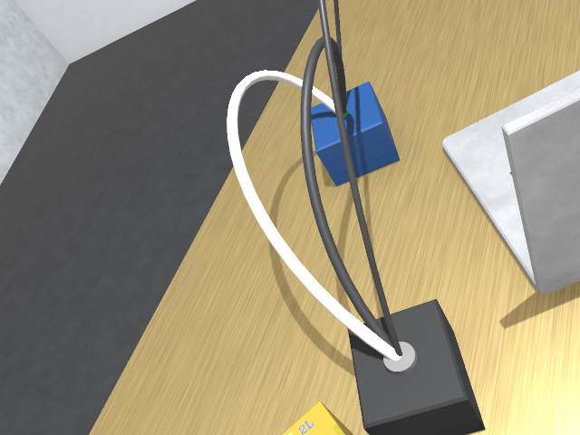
The surface at 539,275 lies at a distance from the surface at 417,333 of about 10.8 centimeters.
The depth of the surface at 86,217 is 234.3 centimeters.
The z-distance from the camera to the surface at 351,334 is 47.1 centimeters.
From the surface at 403,160 to the surface at 427,315 it is 26.2 centimeters.
The direct distance between the surface at 159,300 and the surface at 351,334 works out to 140.0 centimeters.
Measured from the camera, the surface at 417,333 is 44.3 centimeters away.
Comparing how far the surface at 159,300 and the surface at 539,275 are from the camera, the nearer is the surface at 539,275.
The distance from the camera to the surface at 403,160 is 66.5 centimeters.
